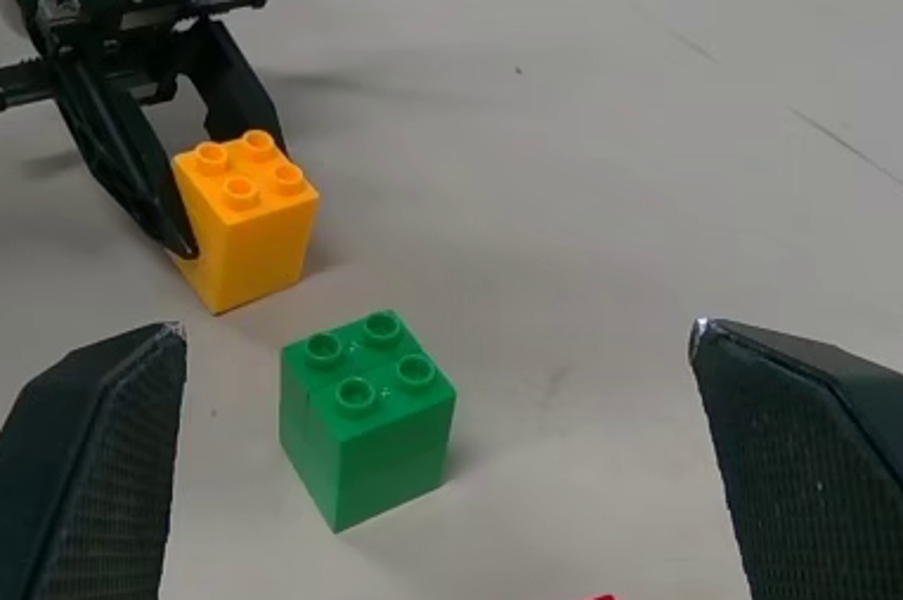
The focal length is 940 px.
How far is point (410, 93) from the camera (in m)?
0.371
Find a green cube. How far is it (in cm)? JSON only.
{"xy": [369, 405], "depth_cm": 20.4}
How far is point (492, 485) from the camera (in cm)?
23.5
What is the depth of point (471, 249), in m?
0.302
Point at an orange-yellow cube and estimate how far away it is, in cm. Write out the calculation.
Pixel: (249, 199)
Opposite edges: (213, 141), (271, 291)
Apparent span = sqrt((271 - 213)^2 + (291 - 141)^2) = 161 px
True span: about 4.7 cm
Distance from the camera = focal length * true span / apparent span = 940 * 4.7 / 161 = 27.4 cm
